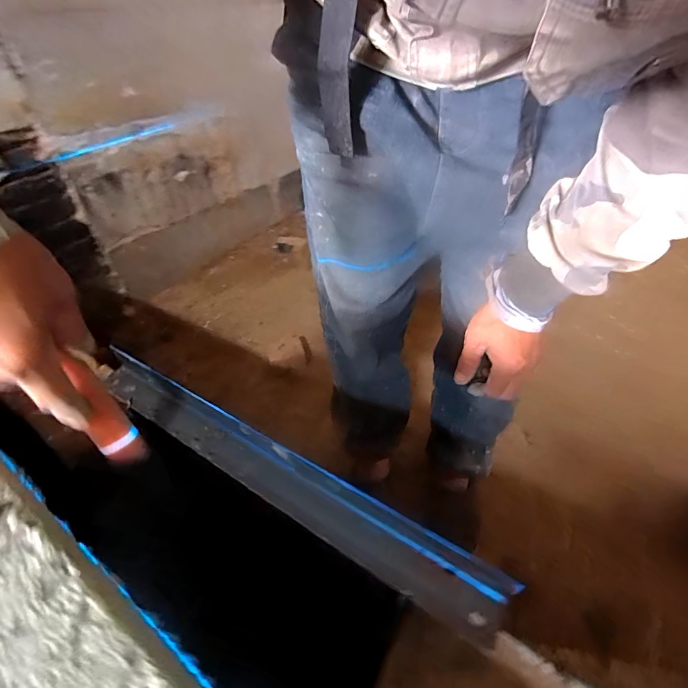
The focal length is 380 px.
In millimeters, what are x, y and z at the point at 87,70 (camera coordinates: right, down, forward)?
(-792, -843, 1166)

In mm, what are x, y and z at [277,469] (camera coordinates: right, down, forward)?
(-59, 109, 330)

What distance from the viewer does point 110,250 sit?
54.76 inches

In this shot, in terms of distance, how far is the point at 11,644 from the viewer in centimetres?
17.7

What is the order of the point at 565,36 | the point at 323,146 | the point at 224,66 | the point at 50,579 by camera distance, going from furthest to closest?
1. the point at 224,66
2. the point at 323,146
3. the point at 50,579
4. the point at 565,36

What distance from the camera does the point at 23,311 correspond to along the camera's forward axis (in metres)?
0.208

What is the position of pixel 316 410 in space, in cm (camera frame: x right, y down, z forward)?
(-7.7, 18.4, 104.0)

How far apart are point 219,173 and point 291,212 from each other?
1.750 ft

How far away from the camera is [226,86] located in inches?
60.81

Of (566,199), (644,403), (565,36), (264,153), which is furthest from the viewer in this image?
(264,153)

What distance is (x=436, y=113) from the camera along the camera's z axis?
406 millimetres

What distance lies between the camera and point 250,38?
155.1 cm

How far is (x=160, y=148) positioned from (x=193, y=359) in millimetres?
804

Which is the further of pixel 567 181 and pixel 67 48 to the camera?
pixel 67 48

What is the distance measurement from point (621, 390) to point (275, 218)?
1697 millimetres

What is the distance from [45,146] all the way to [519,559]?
1634mm

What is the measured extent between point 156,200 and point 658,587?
1824 mm

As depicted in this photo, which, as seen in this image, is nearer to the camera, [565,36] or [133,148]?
[565,36]

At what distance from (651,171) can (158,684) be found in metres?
0.429

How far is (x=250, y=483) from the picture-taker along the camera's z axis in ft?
1.067

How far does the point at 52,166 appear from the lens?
1160 millimetres

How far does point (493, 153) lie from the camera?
0.392 m

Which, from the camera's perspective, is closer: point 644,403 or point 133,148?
point 644,403
